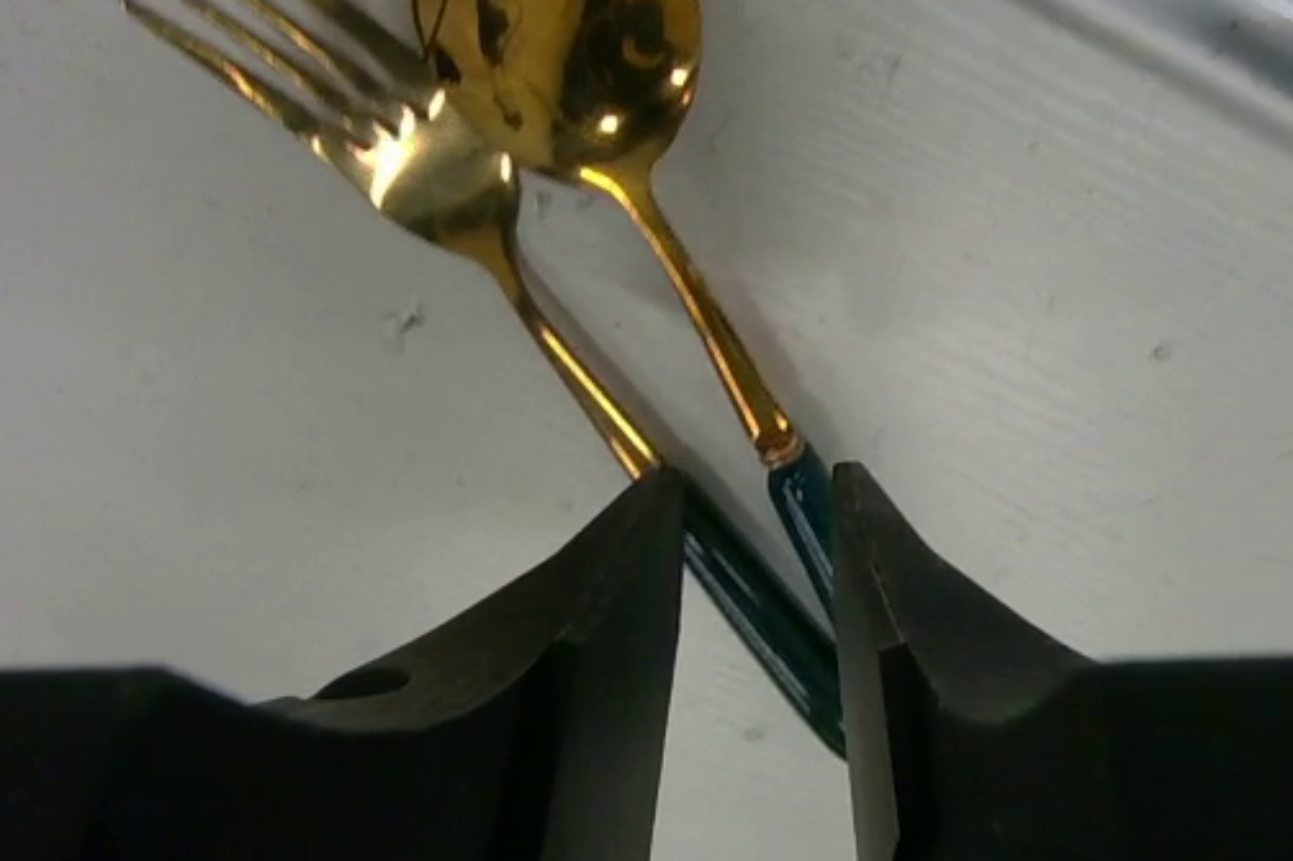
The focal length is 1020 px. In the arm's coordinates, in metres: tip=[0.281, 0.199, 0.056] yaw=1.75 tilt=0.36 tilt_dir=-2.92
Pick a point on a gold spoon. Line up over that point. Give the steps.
Gold spoon: pixel (556, 6)
Spot straight below the gripper: (763, 394)
Gap right in the image ≈ -0.025 m
Gap up in the image ≈ 0.064 m
Image right, in the arm's axes = (cos(yaw), sin(yaw)) = (cos(1.75), sin(1.75)) = (-0.178, 0.984)
Image up, in the arm's axes = (-sin(yaw), cos(yaw)) = (-0.984, -0.178)
Move = gap right · image right + gap up · image up = -0.025 · (-0.178, 0.984) + 0.064 · (-0.984, -0.178) = (-0.059, -0.036) m
Goal = tip + move = (0.281, 0.199) + (-0.059, -0.036) = (0.222, 0.163) m
Distance to move = √((-0.059)² + (-0.036)²) = 0.069 m
Lined up to begin with (within 0.02 m)? 0.069 ≥ 0.02, so no
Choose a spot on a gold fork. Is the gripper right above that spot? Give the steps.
Gold fork: pixel (384, 127)
Spot straight below the gripper: (763, 394)
Gap right in the image ≈ -0.055 m
Gap up in the image ≈ 0.046 m
Image right, in the arm's axes = (cos(yaw), sin(yaw)) = (cos(1.75), sin(1.75)) = (-0.178, 0.984)
Image up, in the arm's axes = (-sin(yaw), cos(yaw)) = (-0.984, -0.178)
Move = gap right · image right + gap up · image up = -0.055 · (-0.178, 0.984) + 0.046 · (-0.984, -0.178) = (-0.035, -0.062) m
Goal = tip + move = (0.281, 0.199) + (-0.035, -0.062) = (0.246, 0.137) m
Distance to move = √((-0.035)² + (-0.062)²) = 0.071 m
Lined up (within 0.02 m)? 0.071 ≥ 0.02, so no
